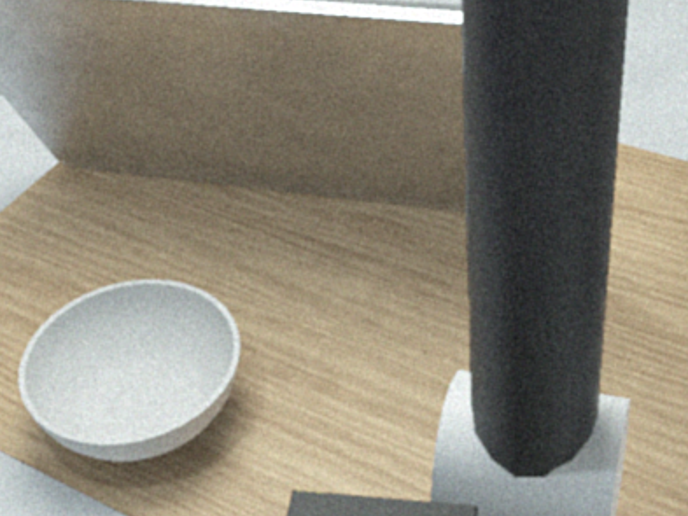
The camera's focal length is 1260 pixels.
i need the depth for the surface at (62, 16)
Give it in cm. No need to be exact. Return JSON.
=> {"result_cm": 71}
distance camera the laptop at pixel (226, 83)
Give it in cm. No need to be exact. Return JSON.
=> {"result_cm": 74}
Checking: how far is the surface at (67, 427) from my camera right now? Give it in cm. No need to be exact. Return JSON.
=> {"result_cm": 71}
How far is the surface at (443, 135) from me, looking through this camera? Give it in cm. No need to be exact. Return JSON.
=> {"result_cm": 74}
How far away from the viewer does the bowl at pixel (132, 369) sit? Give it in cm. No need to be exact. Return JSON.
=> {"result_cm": 75}
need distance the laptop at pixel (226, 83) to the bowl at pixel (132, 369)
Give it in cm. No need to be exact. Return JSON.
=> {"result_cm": 18}
